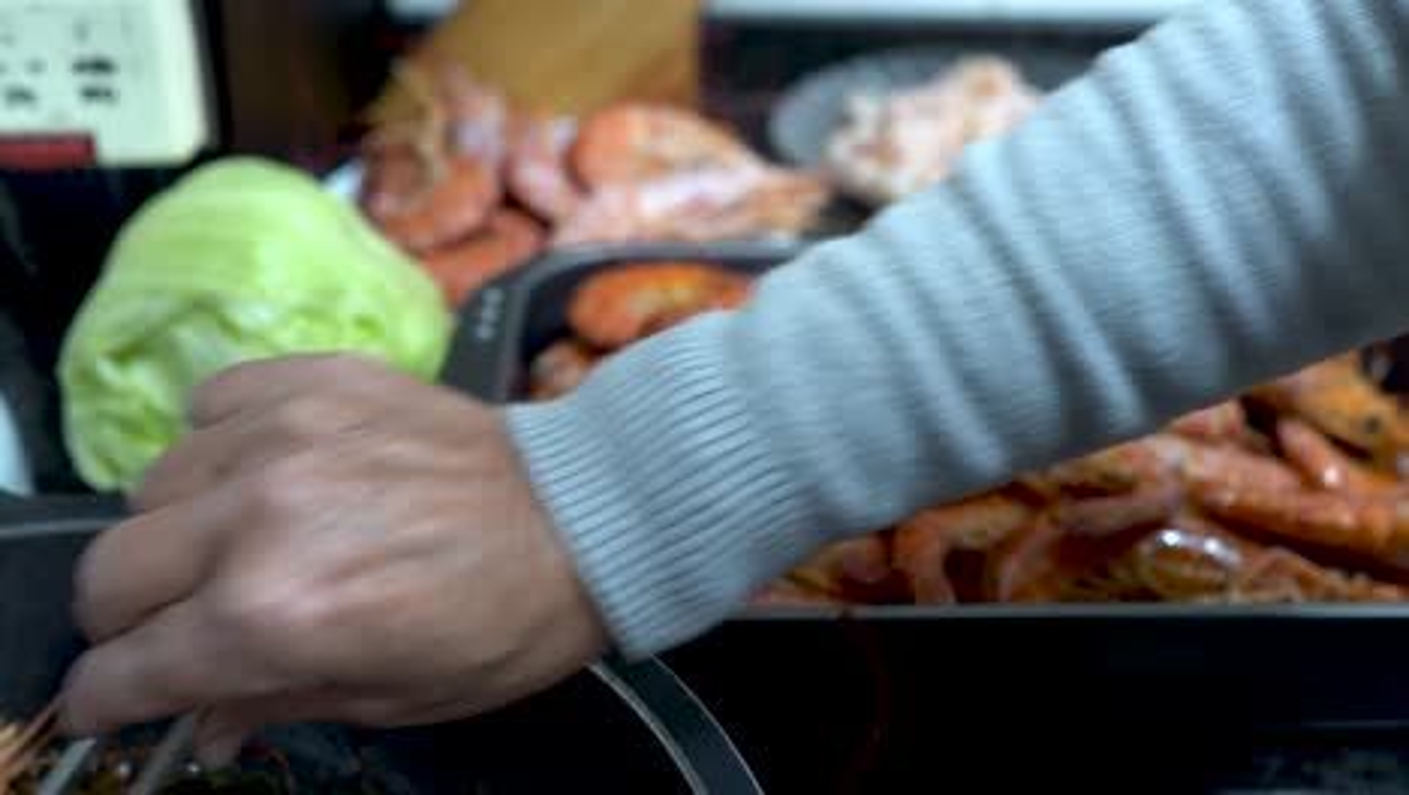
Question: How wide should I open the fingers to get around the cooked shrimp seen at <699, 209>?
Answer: 0.035 meters

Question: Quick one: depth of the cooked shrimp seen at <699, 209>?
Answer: 1.207 meters

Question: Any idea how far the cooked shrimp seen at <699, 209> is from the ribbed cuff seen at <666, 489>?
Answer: 0.551 meters

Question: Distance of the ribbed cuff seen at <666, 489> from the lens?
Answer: 0.670 meters

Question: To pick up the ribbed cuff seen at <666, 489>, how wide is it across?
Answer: 0.082 meters

